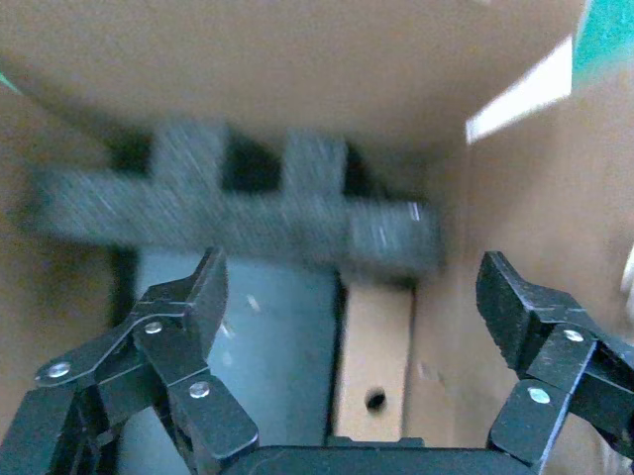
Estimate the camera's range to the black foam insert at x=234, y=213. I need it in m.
approx. 0.279 metres
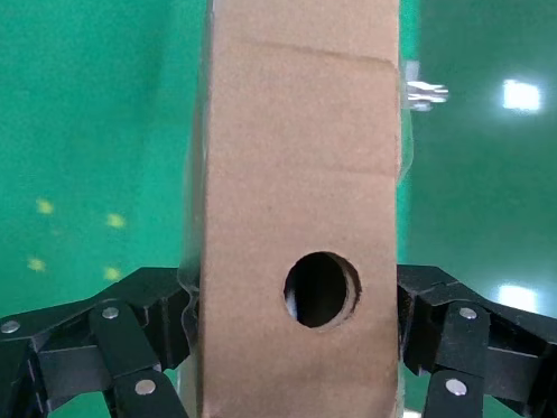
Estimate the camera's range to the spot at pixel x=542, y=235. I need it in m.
approx. 0.663 metres
